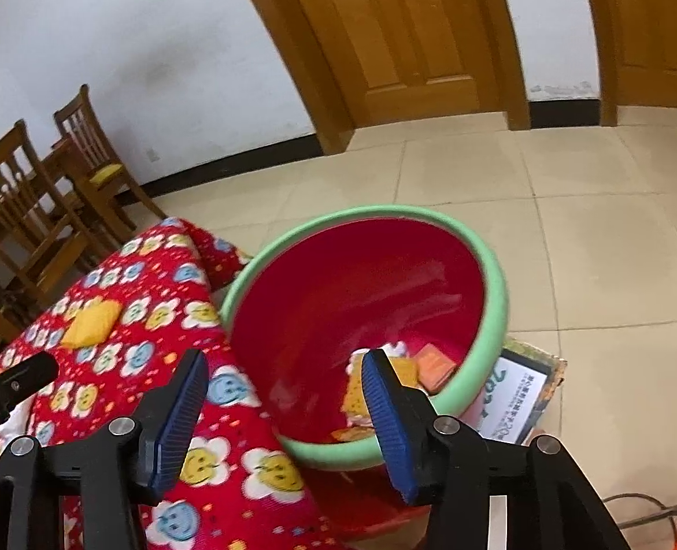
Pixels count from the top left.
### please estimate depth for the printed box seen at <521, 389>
About 0.40 metres

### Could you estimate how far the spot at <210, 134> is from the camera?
About 1.74 metres

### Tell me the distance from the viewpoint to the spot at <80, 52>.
About 1.37 metres

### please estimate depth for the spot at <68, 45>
About 1.32 metres

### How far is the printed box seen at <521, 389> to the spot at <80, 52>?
About 2.43 metres

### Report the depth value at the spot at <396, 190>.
About 1.29 metres

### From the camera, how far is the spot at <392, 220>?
About 0.34 metres

